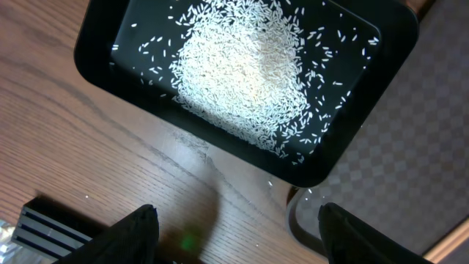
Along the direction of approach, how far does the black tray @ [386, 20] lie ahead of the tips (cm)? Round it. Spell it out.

Eighteen centimetres.

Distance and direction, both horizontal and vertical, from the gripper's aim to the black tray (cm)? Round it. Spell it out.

Right by fourteen centimetres, up by seven centimetres.

